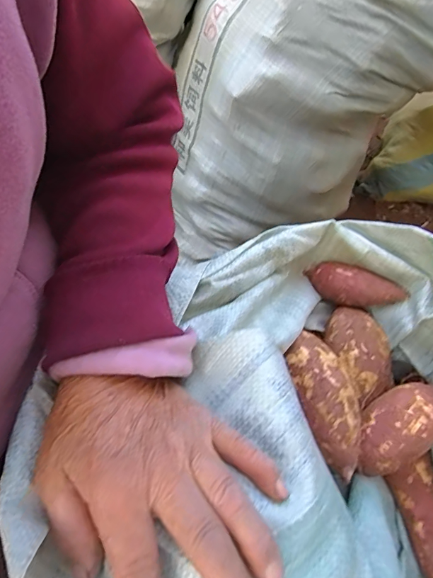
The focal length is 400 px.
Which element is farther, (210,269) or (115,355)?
(210,269)

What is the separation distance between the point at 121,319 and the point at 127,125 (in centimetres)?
12.2

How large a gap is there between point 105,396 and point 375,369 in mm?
238

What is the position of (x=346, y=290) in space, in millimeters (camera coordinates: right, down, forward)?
(123, 1, 383)

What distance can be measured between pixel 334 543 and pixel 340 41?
545 mm

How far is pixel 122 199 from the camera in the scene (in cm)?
24.4

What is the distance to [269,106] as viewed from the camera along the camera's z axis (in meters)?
0.561

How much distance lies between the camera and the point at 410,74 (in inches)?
21.96

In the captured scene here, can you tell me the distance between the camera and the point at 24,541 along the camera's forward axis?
180 mm

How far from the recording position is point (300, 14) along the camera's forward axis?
0.495m

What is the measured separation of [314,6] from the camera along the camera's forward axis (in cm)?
49.1

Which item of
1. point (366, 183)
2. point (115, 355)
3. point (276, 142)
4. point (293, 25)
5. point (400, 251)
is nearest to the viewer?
point (115, 355)

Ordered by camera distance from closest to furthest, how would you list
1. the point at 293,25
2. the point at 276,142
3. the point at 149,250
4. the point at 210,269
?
1. the point at 149,250
2. the point at 210,269
3. the point at 293,25
4. the point at 276,142

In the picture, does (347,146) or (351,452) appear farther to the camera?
(347,146)

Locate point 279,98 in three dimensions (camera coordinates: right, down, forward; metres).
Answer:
(0.085, -0.257, 0.546)

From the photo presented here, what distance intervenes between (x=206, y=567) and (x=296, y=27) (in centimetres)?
56.1

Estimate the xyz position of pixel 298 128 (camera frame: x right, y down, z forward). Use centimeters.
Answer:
(11.8, -23.1, 58.1)

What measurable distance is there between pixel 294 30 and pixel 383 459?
19.41 inches

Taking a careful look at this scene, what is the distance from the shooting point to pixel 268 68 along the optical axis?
0.525 meters

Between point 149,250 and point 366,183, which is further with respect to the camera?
point 366,183

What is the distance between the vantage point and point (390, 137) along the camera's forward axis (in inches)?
36.96

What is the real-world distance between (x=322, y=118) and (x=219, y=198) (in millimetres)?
212

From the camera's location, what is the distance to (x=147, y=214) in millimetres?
250
